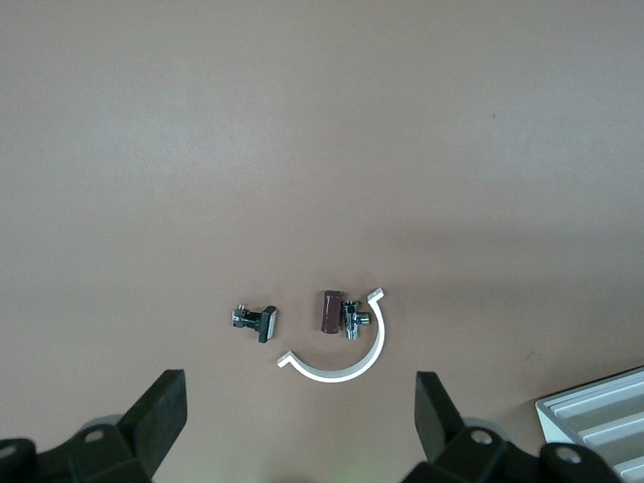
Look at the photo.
camera depth of the dark cylinder - 23 inches
left or right the dark cylinder - right
